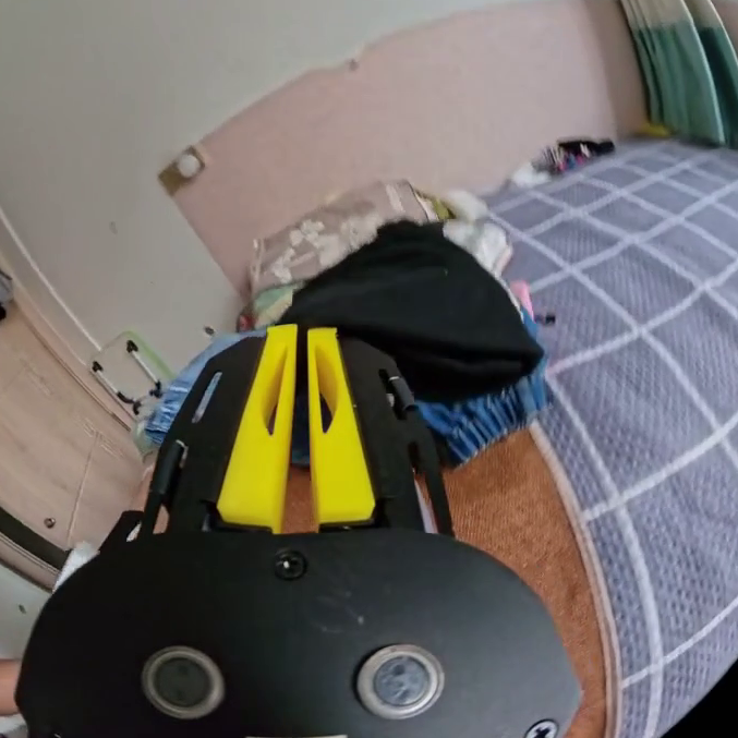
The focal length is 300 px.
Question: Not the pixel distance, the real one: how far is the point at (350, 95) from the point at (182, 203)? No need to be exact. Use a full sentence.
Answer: The distance separating the point at (350, 95) and the point at (182, 203) is roughly 68 cm.

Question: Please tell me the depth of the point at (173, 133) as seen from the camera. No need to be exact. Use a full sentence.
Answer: The camera is separated from the point at (173, 133) by 67 cm.

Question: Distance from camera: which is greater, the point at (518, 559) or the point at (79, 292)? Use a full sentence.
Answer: Measured from the camera, the farther of the point at (518, 559) and the point at (79, 292) is the point at (79, 292).

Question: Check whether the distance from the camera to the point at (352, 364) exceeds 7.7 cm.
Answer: Yes

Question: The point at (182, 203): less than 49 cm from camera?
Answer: No

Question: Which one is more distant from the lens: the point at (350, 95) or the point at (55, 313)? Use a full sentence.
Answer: Of the two, the point at (350, 95) and the point at (55, 313), the farther is the point at (55, 313).

